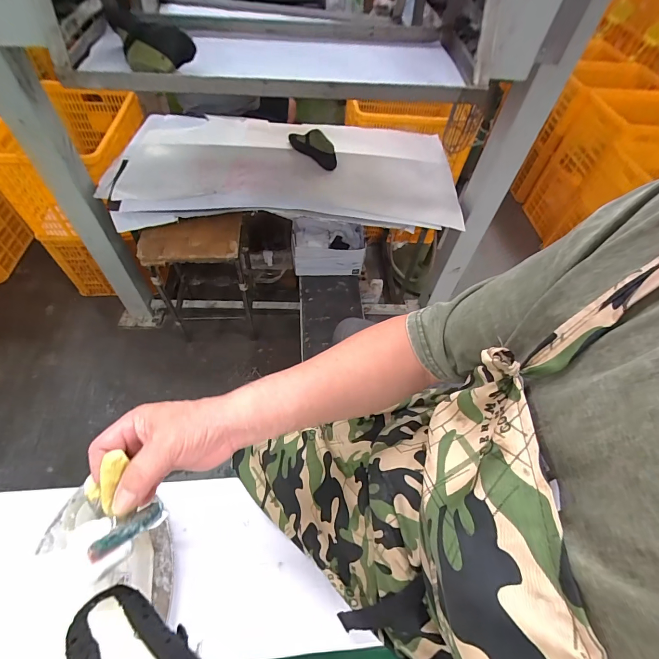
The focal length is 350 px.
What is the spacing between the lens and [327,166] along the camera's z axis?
1237mm

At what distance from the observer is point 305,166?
4.068 feet

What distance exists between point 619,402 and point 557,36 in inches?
31.96

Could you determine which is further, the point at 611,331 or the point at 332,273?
the point at 332,273

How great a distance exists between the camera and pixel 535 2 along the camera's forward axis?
1.986 ft

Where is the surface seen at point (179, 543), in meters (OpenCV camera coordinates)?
(-0.242, 0.346, 0.562)

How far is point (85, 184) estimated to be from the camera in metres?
1.209

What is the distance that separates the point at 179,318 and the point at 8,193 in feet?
2.534

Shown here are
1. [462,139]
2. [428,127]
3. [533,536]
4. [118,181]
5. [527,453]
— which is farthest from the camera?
[428,127]

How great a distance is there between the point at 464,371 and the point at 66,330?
2.009 meters

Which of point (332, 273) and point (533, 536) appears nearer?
point (533, 536)

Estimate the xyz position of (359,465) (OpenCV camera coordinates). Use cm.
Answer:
(4.4, 20.3, 52.1)

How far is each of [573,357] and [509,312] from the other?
0.081 meters

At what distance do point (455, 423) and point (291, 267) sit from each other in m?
1.429

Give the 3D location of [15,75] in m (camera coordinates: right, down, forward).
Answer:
(-0.819, -0.662, 0.906)

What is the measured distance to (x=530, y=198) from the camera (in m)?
2.275

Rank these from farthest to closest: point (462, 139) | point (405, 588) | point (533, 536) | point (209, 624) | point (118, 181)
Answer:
point (462, 139) → point (118, 181) → point (209, 624) → point (405, 588) → point (533, 536)

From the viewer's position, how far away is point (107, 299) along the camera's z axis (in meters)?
1.771

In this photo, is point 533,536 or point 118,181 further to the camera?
point 118,181

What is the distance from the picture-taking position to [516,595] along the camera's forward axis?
185 millimetres

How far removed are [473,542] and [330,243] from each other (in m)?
1.297

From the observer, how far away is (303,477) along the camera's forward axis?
0.526 metres

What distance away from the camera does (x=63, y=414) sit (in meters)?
1.395
